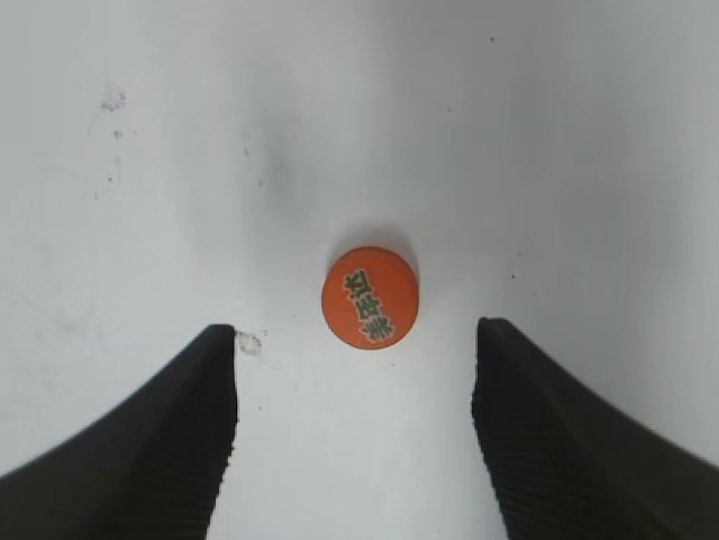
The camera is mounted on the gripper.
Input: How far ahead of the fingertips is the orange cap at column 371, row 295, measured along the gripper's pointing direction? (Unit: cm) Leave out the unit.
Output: 3.5
